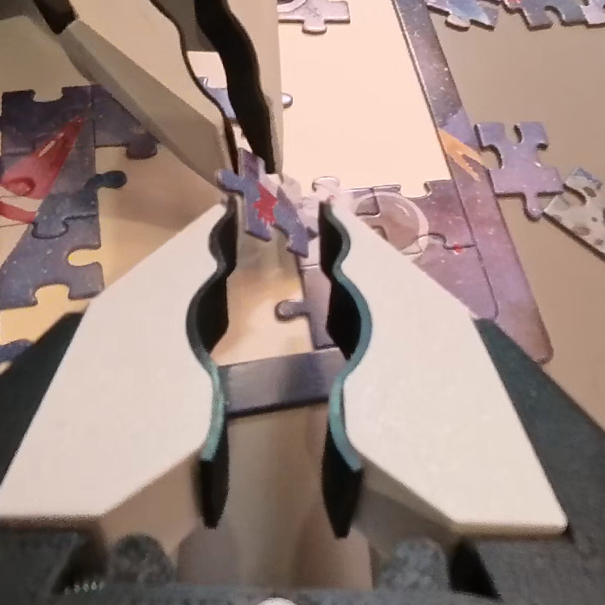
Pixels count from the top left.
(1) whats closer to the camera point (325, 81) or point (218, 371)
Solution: Point (218, 371).
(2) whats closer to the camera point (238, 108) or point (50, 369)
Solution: Point (50, 369).
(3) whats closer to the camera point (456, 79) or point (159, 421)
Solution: Point (159, 421).
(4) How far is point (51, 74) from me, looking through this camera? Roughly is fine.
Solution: About 8 inches.
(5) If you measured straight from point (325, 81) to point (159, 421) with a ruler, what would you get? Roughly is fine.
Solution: About 7 inches.
